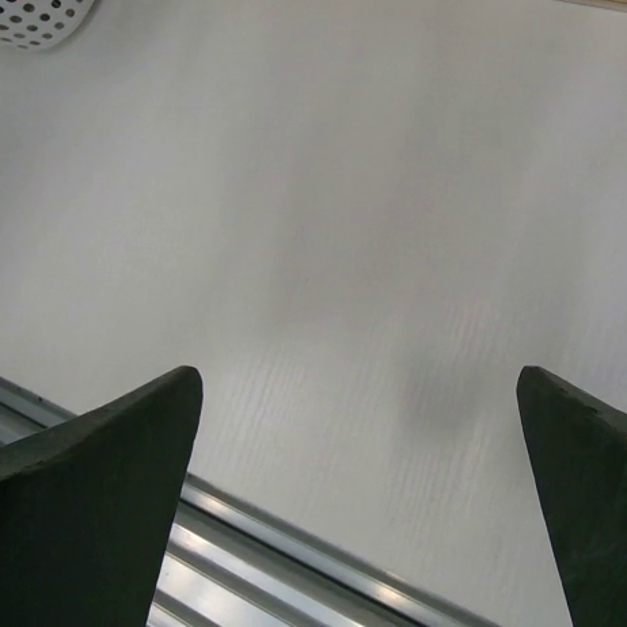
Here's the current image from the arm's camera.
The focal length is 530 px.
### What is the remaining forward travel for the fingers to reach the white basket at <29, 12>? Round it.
26 cm

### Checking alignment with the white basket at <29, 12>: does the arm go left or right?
Left

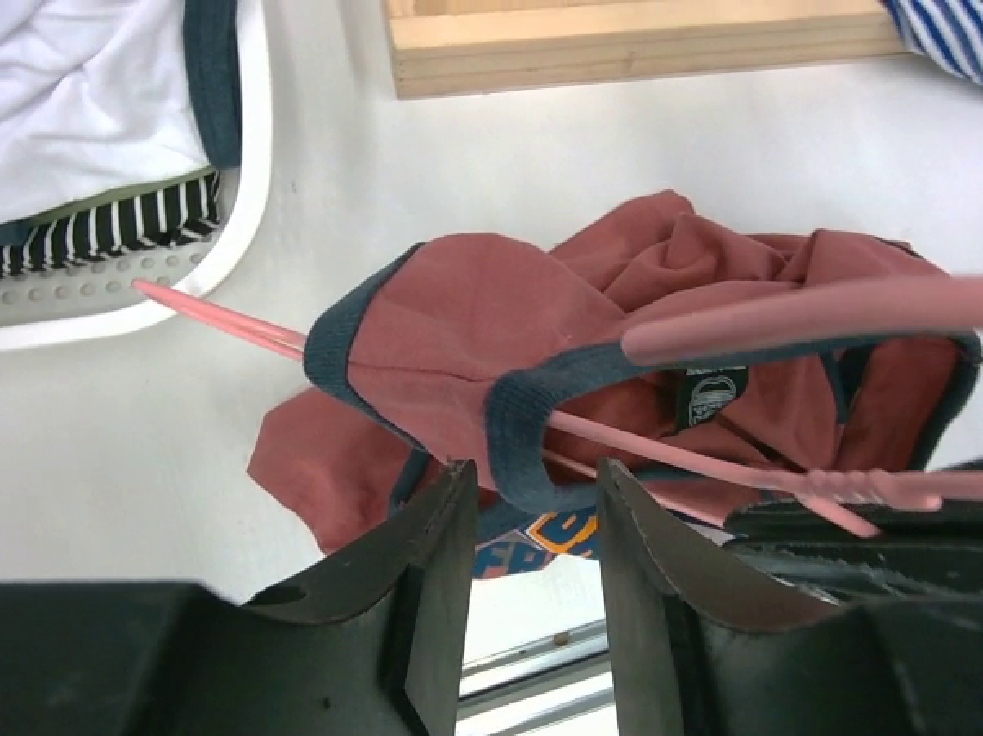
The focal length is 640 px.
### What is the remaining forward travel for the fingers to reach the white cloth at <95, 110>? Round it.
17 cm

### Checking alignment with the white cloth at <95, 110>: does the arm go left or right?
Left

